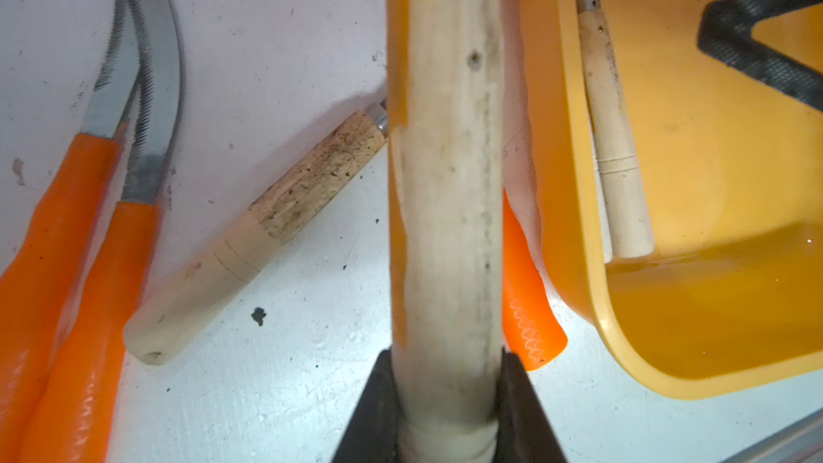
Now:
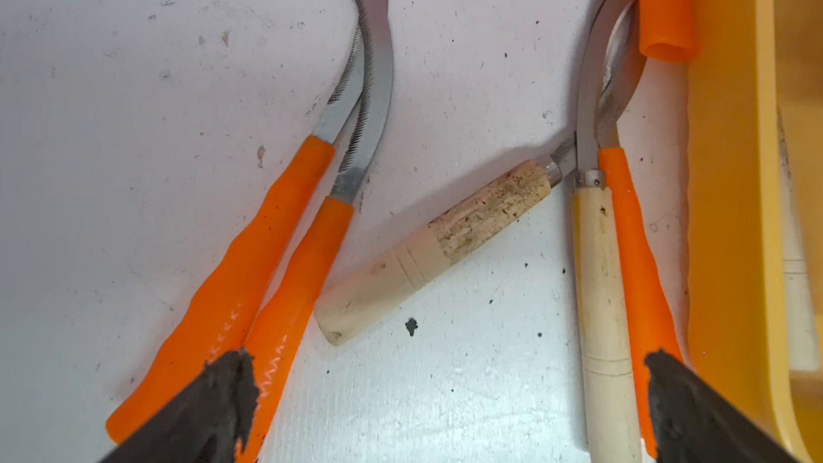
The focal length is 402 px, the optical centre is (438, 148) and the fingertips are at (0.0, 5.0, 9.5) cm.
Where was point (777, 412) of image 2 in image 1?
[596, 305]
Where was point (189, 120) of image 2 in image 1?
out of view
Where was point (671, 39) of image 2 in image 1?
out of view
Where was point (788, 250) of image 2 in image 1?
[617, 150]
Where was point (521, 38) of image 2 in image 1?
out of view
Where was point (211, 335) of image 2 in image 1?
out of view
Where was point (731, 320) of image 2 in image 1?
[565, 229]
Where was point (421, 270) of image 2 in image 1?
[244, 259]
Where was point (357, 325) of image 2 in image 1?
[179, 338]
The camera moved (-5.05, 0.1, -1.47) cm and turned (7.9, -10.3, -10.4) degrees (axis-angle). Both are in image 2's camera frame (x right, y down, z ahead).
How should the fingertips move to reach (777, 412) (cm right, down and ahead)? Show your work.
Same point in image 1: (596, 305)
Lens distortion: small
Corrected for the turn = (596, 305) rotated by (-7.9, 10.3, 10.4) degrees = (660, 430)
Parallax in x = 660 - 777 = -117 px
Pixels from centre = 660 - 438 = 222 px
Depth = (focal length × move right - pixels from centre × move ahead) / parallax = (402 × (-5.05) - 222 × (-1.47)) / (-117) = (-2030.1 - (-326.34)) / (-117) = -1703.76 / (-117) = 14.6 cm
Right of the camera ≈ 12.3 cm
Down from the camera ≈ 9.1 cm
Offset = (right, down, depth) - fingertips = (12.3, 9.1, 14.6) - (0.0, 5.0, 9.5) = (12.3, 4.1, 5.1) cm
Between the fingers? no
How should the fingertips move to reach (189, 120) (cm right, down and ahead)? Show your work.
Same point in image 1: out of view, so can't triangulate
Depth by eye ≈ 20.7 cm
Right of the camera ≈ -12.9 cm
Down from the camera ≈ -1.3 cm
Offset = (right, down, depth) - fingertips = (-12.9, -1.3, 20.7) - (0.0, 5.0, 9.5) = (-12.9, -6.3, 11.2) cm
Between the fingers? no
